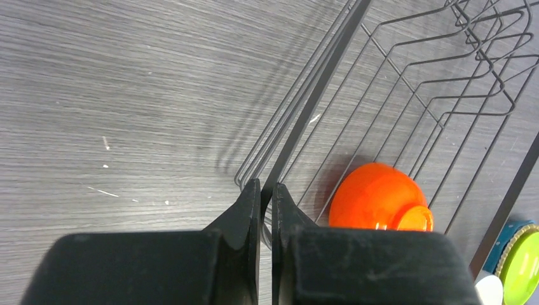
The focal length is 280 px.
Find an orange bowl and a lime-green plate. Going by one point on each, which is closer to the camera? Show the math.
Orange bowl: pixel (379, 203), depth ≈ 24.9 cm
Lime-green plate: pixel (519, 270), depth ≈ 48.4 cm
Compare the depths: 24.9 < 48.4
Closer to the camera: orange bowl
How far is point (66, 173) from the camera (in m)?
0.199
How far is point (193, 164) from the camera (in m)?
0.239
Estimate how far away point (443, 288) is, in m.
0.030
